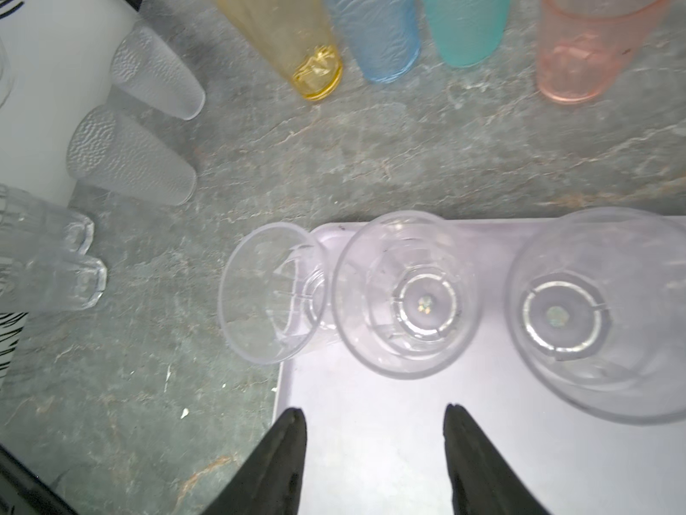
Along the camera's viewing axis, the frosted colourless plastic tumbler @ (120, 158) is 29 centimeters out.
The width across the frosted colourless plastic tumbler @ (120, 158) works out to 7 centimeters.
